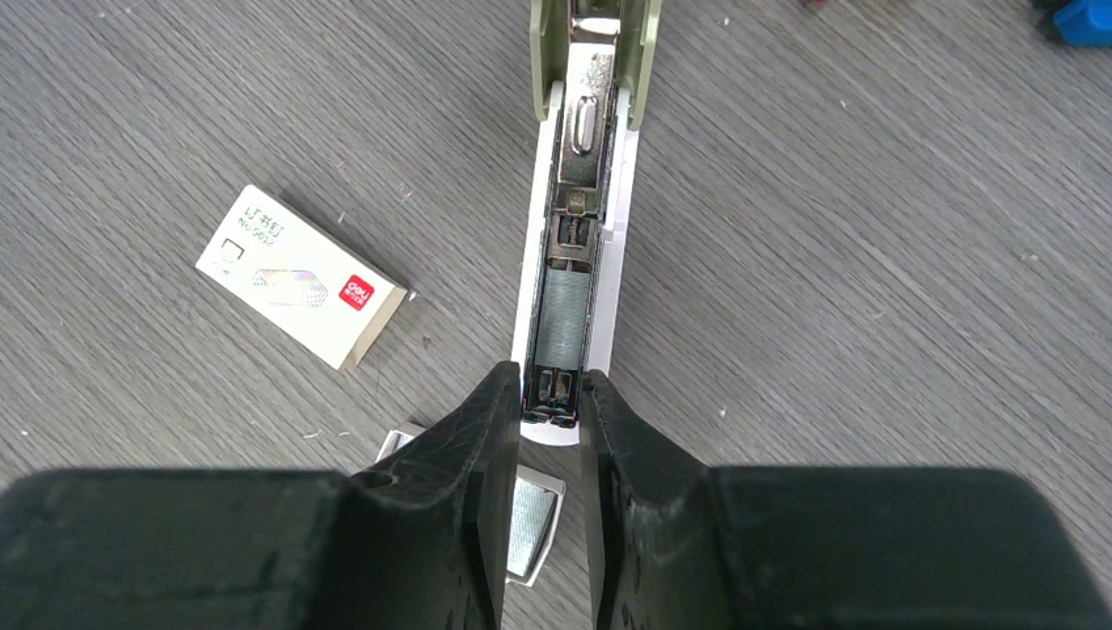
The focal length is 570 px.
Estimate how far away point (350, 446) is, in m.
0.183
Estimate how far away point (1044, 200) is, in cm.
17.1
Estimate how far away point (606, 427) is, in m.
0.100
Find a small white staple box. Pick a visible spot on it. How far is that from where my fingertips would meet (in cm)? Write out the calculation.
Where the fingertips would meet: at (547, 381), depth ≈ 14.9 cm
Small white staple box: at (272, 259), depth ≈ 16.8 cm
Ahead = object depth − fingertip depth = 16.8 − 14.9 = 1.9 cm
Right of the fingertips ≈ -8.2 cm
Down from the fingertips ≈ -3.4 cm
Total distance = √(ahead² + right² + down²) = √(1.9² + (-8.2)² + (-3.4)²) = 9.1 cm
